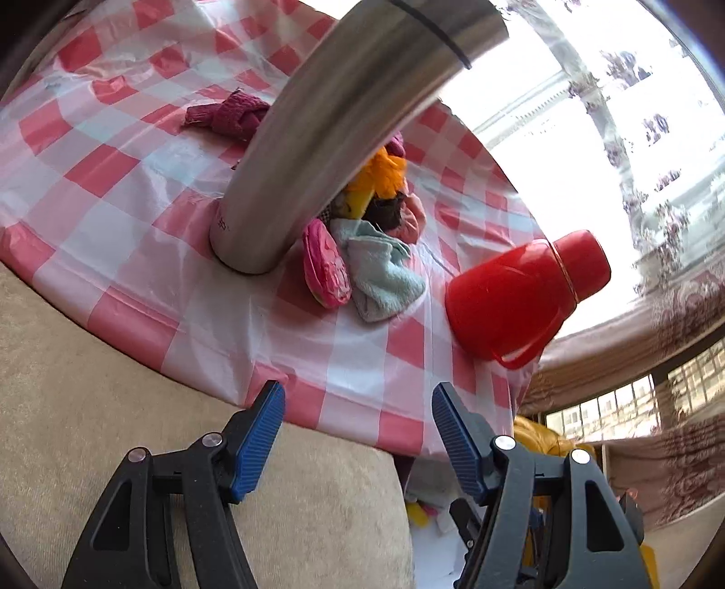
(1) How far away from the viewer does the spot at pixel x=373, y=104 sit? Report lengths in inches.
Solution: 3.6 in
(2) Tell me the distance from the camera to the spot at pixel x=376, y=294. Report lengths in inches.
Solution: 9.5 in
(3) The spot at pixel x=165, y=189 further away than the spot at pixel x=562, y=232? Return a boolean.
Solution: false
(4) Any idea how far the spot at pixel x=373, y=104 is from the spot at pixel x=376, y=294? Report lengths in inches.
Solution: 6.5 in
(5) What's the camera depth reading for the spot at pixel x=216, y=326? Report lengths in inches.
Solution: 6.4 in
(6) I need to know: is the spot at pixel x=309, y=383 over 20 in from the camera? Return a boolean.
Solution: false
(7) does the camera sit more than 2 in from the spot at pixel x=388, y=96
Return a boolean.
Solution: true
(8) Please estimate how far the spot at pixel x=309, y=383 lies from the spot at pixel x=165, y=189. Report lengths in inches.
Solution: 7.6 in
